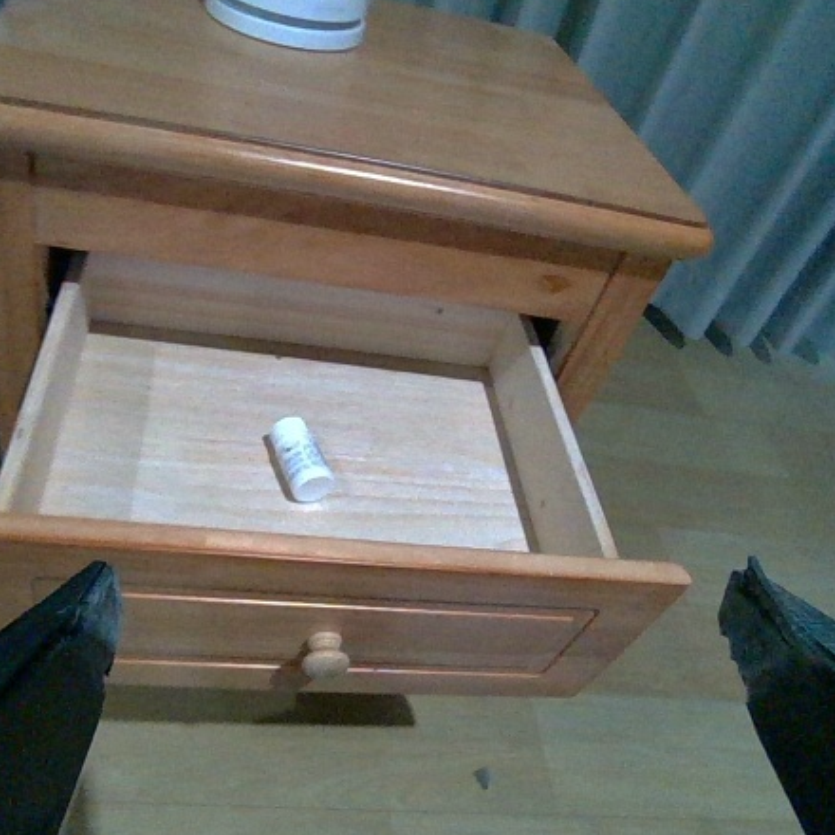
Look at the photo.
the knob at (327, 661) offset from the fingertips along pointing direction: 19.2 centimetres
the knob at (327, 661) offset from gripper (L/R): 2.0 centimetres left
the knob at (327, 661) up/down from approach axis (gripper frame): 21.5 centimetres down
